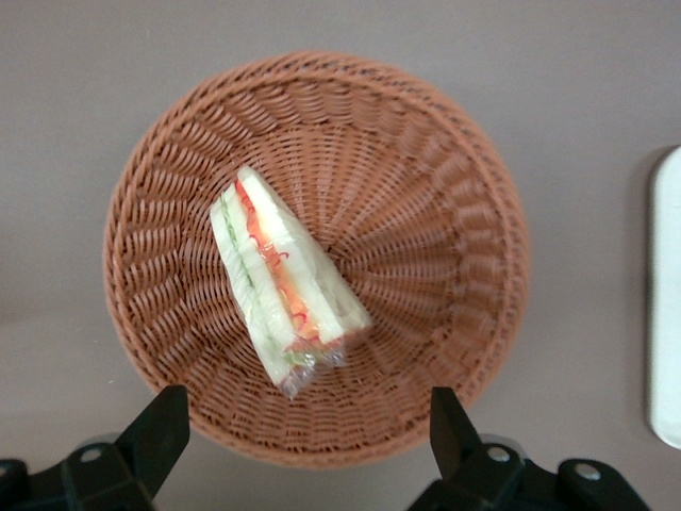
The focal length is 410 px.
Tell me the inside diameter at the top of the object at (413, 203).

Approx. 274 millimetres

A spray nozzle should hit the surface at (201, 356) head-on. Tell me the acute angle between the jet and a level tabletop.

Approx. 28°

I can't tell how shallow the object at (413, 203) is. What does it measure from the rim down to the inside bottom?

Approx. 43 millimetres

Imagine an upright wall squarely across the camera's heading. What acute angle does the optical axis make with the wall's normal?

Approx. 80°

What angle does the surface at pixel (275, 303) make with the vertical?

Approx. 45°

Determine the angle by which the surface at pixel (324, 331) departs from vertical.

Approx. 68°

